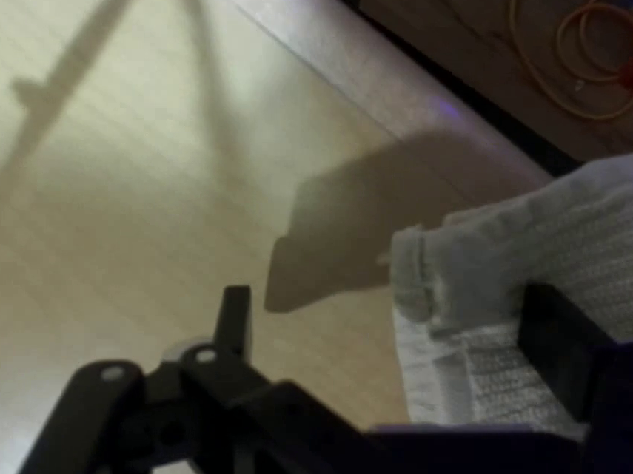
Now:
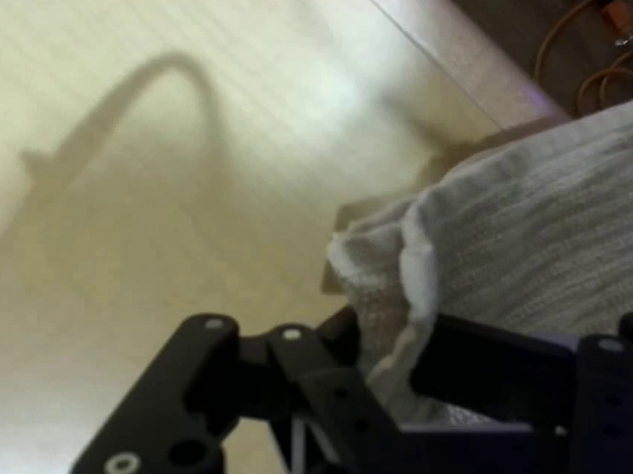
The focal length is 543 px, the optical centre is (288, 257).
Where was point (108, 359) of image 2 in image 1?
[11, 421]
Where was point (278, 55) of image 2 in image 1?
[148, 81]
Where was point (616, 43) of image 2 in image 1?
out of view
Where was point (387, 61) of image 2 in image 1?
[267, 77]
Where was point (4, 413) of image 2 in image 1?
out of view
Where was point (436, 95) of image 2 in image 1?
[323, 108]
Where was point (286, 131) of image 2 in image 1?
[167, 164]
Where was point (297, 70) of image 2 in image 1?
[170, 96]
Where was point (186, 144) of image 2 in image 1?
[63, 188]
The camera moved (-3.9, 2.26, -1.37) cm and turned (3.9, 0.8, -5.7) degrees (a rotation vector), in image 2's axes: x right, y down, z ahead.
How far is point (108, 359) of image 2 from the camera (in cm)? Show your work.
In image 1: (11, 421)
Lens distortion: small
With the camera's turn undone = (11, 421) rotated by (-3.9, -0.8, 5.7) degrees = (-22, 434)
Parallax in x = -22 − 108 = -130 px
Pixels from centre = -22 − 288 = -310 px
Depth = (focal length × move right − pixels from centre × move ahead) ÷ parallax = (543 × (-3.9) − (-310) × (-1.37)) ÷ (-130) = (-2117.7 − 424.7) ÷ (-130) = -2542.4 ÷ (-130) = 19.6 cm
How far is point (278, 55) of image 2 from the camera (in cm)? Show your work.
In image 1: (148, 81)
Lens distortion: small
With the camera's turn undone = (148, 81) rotated by (-3.9, -0.8, 5.7) degrees = (159, 107)
Parallax in x = 159 − 278 = -119 px
Pixels from centre = 159 − 288 = -129 px
Depth = (focal length × move right − pixels from centre × move ahead) ÷ parallax = (543 × (-3.9) − (-129) × (-1.37)) ÷ (-119) = (-2117.7 − 176.73) ÷ (-119) = -2294.43 ÷ (-119) = 19.3 cm
